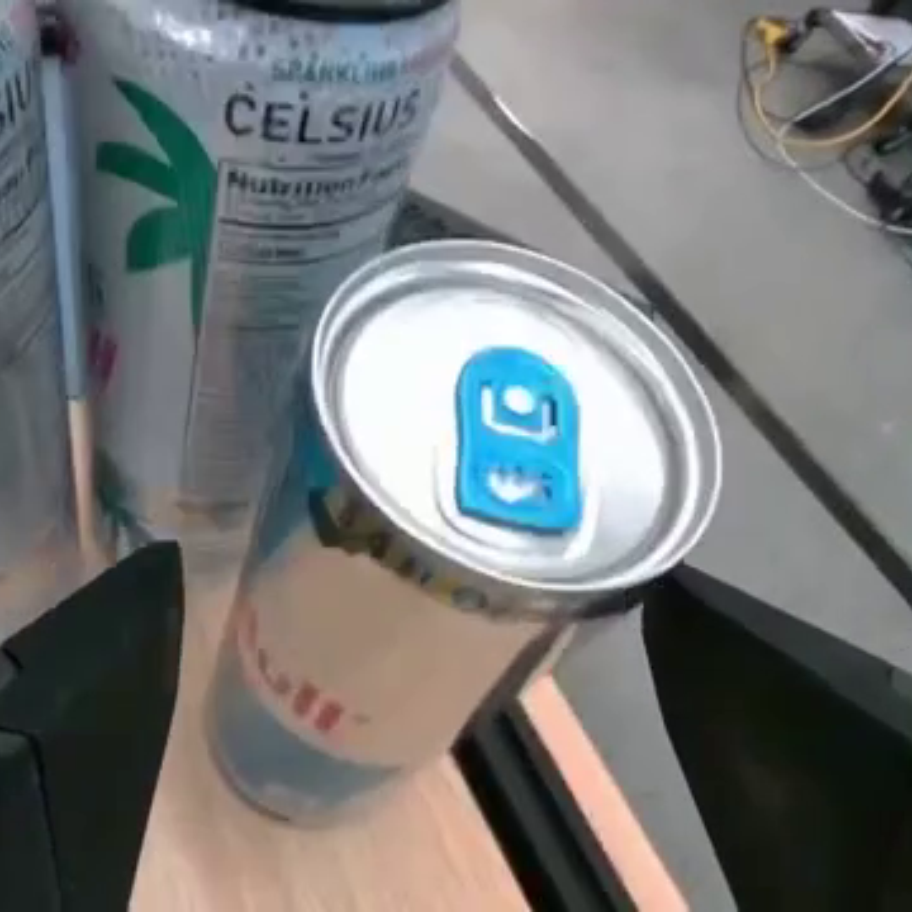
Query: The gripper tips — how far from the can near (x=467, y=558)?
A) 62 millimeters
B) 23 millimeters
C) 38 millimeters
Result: B)
